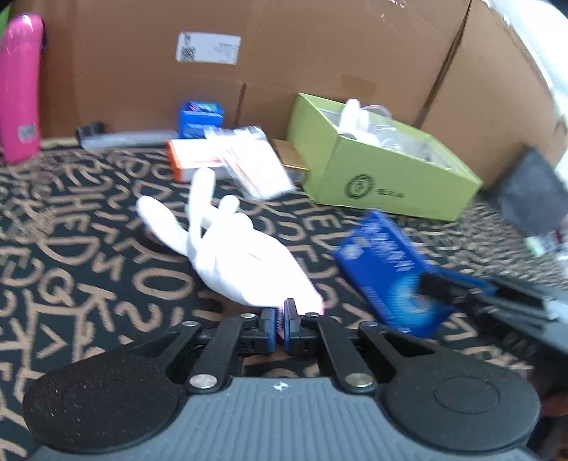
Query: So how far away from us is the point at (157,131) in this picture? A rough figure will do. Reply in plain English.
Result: The depth at the point at (157,131) is 30 centimetres.
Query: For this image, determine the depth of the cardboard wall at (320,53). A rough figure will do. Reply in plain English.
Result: Looking through the camera, the cardboard wall at (320,53) is about 28 centimetres away.
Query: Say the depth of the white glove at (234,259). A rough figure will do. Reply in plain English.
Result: The white glove at (234,259) sits 14 centimetres from the camera.
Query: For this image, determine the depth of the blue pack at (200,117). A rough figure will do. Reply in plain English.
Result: The depth of the blue pack at (200,117) is 27 centimetres.
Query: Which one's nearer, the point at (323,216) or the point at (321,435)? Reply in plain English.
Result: Of the two, the point at (323,216) and the point at (321,435), the one nearest the camera is the point at (321,435).
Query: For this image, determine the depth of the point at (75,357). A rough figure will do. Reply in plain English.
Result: The camera is separated from the point at (75,357) by 10 centimetres.
